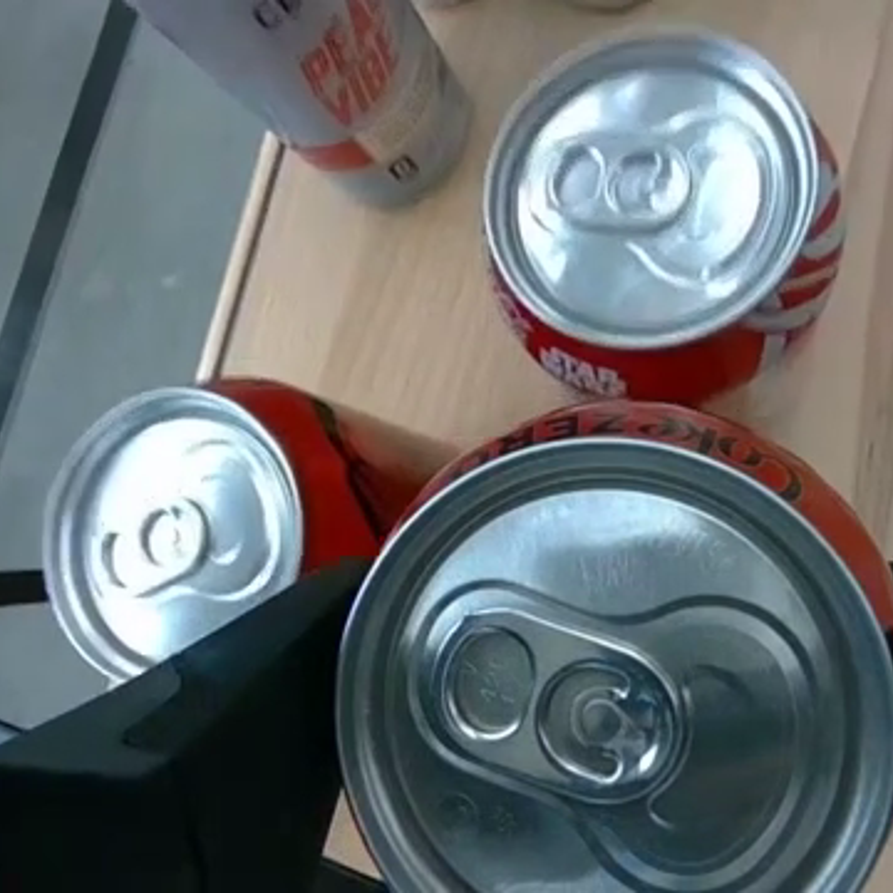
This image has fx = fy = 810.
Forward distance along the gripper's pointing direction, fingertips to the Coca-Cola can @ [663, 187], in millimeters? 39 mm
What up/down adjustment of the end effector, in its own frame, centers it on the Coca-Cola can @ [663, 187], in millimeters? 52 mm up
